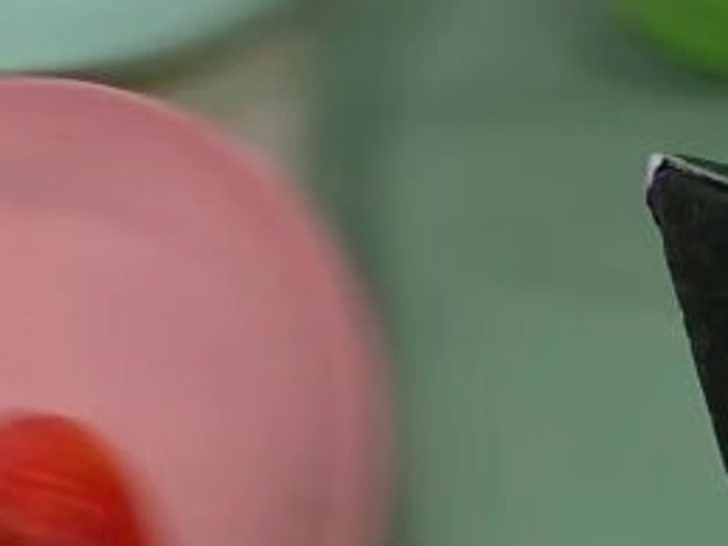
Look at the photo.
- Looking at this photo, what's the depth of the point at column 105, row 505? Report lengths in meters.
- 0.173 m.
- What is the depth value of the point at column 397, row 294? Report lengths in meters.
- 0.246 m.
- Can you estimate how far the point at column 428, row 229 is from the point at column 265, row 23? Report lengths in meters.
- 0.084 m.
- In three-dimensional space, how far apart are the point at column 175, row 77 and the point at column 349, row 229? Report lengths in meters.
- 0.071 m.
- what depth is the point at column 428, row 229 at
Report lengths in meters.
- 0.255 m.
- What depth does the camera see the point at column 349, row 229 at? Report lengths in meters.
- 0.258 m.
